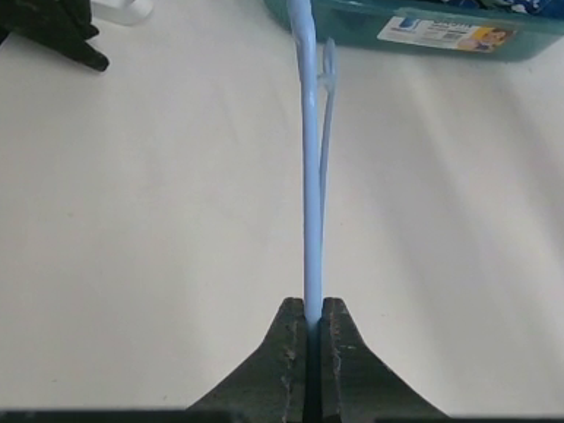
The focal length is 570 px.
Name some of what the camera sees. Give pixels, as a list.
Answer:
- wire [311,169]

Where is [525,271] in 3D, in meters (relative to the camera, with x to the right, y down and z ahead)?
(0.212, 0.052, 0.479)

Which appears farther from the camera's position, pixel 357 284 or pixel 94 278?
pixel 357 284

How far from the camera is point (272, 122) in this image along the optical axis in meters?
0.48

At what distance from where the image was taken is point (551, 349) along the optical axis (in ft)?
1.49

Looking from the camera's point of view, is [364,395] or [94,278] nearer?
[364,395]

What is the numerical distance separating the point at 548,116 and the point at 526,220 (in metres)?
0.13

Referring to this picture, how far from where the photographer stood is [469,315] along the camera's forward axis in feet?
1.47

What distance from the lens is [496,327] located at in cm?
45.0

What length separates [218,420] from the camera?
0.03 metres

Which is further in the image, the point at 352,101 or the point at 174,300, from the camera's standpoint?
the point at 352,101

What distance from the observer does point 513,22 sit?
49.6 cm

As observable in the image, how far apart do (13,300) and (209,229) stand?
5.45 inches

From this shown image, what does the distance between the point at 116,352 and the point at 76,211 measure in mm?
104

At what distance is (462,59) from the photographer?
0.57m

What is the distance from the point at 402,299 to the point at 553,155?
23.7 cm

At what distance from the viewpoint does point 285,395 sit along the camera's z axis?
0.273 ft

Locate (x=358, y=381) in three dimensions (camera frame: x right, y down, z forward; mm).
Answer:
(12, 27, 88)
